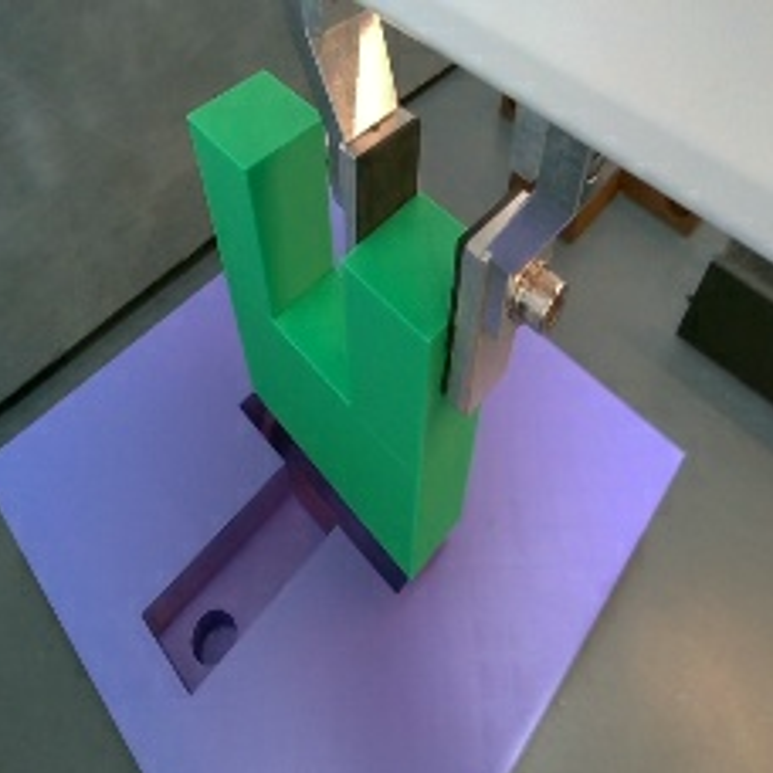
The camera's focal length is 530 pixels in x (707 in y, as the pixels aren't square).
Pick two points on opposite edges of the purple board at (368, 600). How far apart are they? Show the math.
Physical size ≈ 24.0 cm
Opposite edges: (46, 418), (548, 702)
Size in pixels = √((548 − 46)² + (702 − 418)²) = 577 px
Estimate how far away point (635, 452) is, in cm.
24.7
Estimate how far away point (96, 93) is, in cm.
33.3
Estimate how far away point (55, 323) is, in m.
0.326
